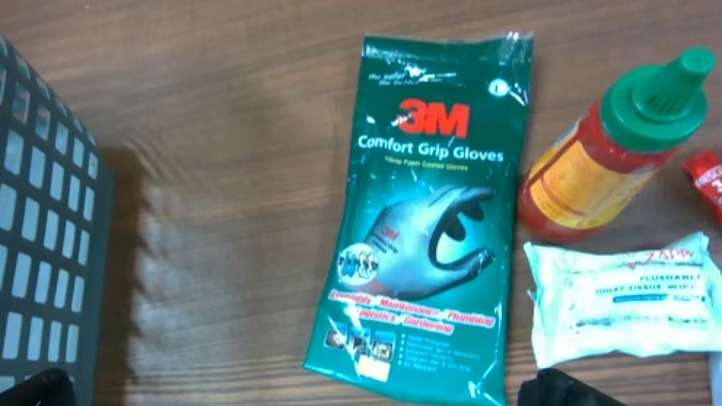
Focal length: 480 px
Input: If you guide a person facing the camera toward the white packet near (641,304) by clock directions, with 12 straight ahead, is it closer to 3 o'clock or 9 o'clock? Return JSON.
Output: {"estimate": "9 o'clock"}
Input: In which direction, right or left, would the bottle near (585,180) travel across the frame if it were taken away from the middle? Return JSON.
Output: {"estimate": "right"}
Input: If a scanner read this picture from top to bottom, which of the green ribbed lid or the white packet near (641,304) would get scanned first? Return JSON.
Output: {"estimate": "the green ribbed lid"}
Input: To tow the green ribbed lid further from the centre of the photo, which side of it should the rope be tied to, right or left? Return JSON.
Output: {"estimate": "right"}
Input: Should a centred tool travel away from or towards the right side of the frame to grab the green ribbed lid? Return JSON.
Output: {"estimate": "towards"}
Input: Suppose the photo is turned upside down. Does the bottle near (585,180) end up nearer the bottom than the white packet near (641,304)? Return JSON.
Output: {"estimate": "yes"}
